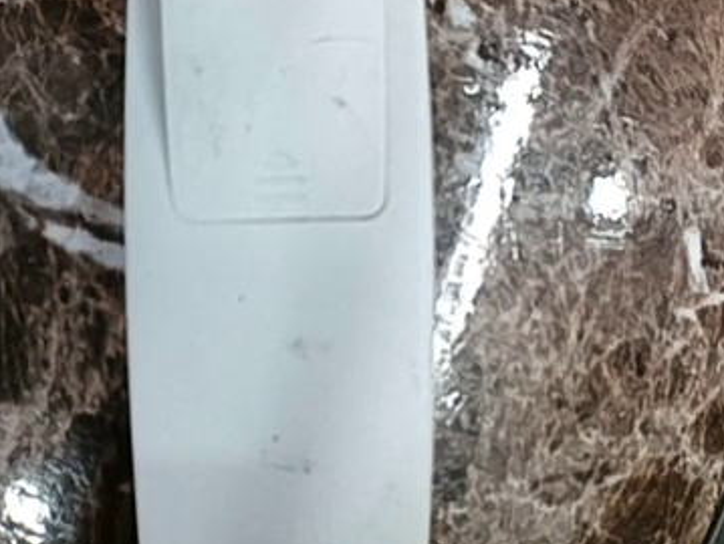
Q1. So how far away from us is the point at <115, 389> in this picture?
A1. approximately 9.4 cm

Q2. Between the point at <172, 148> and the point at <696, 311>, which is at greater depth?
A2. the point at <696, 311>

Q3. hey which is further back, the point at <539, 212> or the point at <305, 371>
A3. the point at <539, 212>

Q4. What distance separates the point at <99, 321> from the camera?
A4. approximately 9.3 cm

